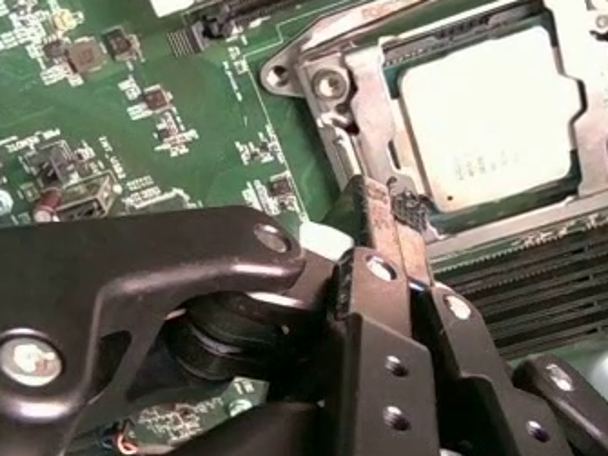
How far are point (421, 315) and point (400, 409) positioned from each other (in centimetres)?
3.7

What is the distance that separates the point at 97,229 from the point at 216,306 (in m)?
0.022

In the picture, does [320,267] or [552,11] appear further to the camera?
[552,11]

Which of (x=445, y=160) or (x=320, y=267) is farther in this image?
(x=445, y=160)

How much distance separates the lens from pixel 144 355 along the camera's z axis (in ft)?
0.333

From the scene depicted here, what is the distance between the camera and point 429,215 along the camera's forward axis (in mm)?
197

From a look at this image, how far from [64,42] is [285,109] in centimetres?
5.8

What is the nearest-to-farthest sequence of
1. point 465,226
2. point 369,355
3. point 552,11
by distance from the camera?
point 369,355 < point 552,11 < point 465,226

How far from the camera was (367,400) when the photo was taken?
8.5cm

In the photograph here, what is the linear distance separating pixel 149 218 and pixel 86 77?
0.098m

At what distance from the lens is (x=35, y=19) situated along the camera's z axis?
0.181 m

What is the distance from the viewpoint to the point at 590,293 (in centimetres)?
21.7

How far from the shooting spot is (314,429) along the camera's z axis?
0.283 ft

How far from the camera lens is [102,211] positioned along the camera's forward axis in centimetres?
19.5

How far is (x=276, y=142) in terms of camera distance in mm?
197

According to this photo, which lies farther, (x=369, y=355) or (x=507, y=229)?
(x=507, y=229)

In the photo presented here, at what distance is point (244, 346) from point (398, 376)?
2.9cm

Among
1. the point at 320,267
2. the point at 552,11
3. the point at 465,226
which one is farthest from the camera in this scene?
the point at 465,226

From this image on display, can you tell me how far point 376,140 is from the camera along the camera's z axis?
18.8 cm

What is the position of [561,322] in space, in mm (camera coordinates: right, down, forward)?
(81, 30, 222)

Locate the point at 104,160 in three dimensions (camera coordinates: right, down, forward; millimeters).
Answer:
(-55, -18, 200)

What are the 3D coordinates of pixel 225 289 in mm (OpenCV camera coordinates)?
(-12, 9, 107)

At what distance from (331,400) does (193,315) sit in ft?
0.102
